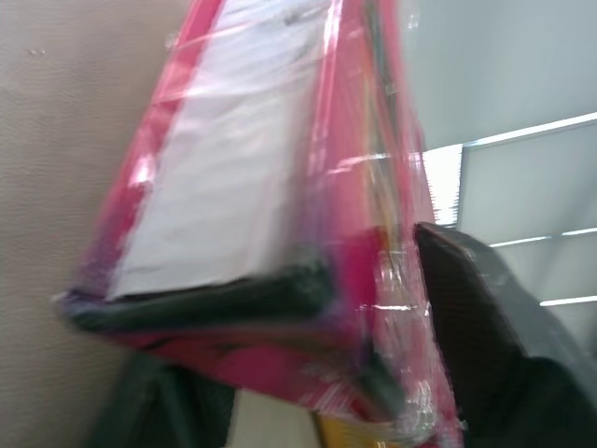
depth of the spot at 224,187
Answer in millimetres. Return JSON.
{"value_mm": 71}
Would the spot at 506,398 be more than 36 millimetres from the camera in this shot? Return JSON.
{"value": true}
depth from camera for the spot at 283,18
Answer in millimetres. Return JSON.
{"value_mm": 103}
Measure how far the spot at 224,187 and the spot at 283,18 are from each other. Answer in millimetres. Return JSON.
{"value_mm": 61}
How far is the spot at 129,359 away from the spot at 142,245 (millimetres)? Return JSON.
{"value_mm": 21}
